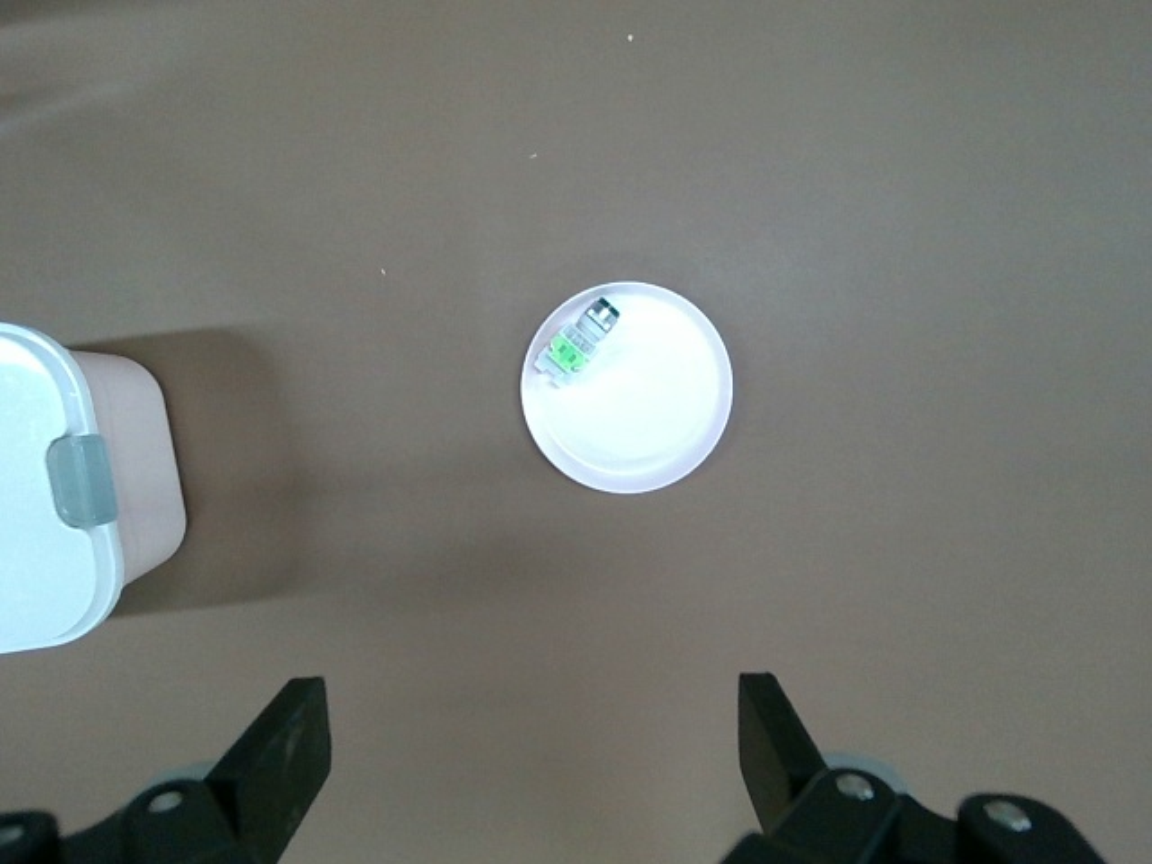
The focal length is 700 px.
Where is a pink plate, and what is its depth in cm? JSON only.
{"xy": [648, 423], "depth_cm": 62.1}
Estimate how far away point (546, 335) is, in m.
0.605
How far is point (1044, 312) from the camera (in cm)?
60.4
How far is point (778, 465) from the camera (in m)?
0.626
